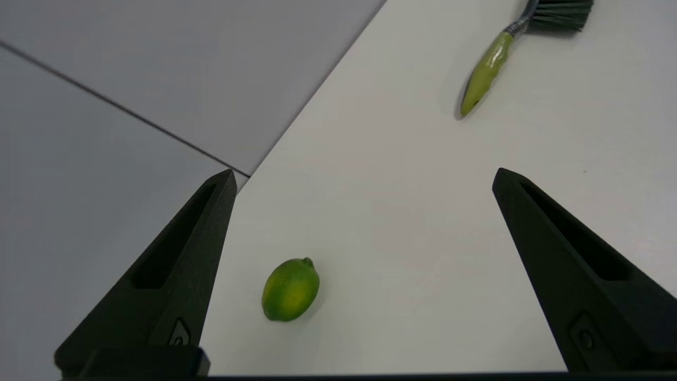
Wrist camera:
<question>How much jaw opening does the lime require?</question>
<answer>3 inches</answer>
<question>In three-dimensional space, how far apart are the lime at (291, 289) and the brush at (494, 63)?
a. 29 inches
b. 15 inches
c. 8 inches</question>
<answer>b. 15 inches</answer>
